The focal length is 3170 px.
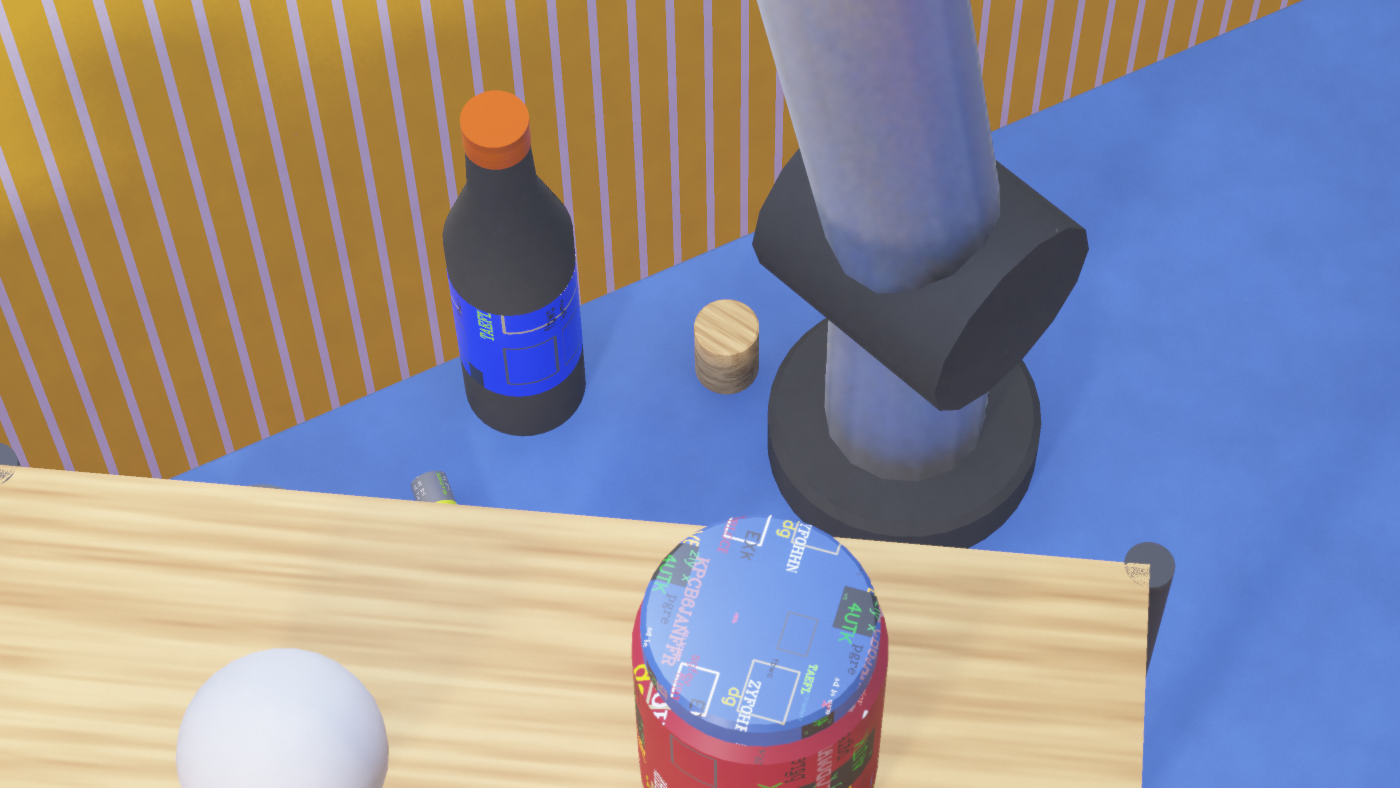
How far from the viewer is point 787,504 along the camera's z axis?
1538 mm

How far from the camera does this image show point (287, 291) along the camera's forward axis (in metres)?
2.124

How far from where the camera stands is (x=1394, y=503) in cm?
153.4

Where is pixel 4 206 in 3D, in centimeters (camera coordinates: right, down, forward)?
(-41.8, -11.3, 190.6)

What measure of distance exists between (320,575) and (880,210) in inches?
10.75

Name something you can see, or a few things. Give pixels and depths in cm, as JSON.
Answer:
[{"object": "jar", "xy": [759, 661], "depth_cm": 101.8}, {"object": "cylinder", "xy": [726, 346], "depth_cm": 153.5}]

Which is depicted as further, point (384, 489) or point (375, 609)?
point (384, 489)

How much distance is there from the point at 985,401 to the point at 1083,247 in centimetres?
13.3

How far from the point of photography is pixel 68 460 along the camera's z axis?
7.117 ft

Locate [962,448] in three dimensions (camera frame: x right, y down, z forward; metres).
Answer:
(0.124, 0.026, 1.497)

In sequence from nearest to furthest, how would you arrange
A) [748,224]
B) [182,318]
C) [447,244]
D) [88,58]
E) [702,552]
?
1. [702,552]
2. [447,244]
3. [88,58]
4. [182,318]
5. [748,224]

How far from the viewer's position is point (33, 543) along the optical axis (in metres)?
1.175

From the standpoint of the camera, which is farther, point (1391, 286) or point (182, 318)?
point (182, 318)

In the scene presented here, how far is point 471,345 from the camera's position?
1497mm

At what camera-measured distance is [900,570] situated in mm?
1166

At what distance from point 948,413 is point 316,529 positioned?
1.247ft

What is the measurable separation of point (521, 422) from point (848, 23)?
18.67 inches

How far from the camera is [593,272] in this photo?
2288 mm
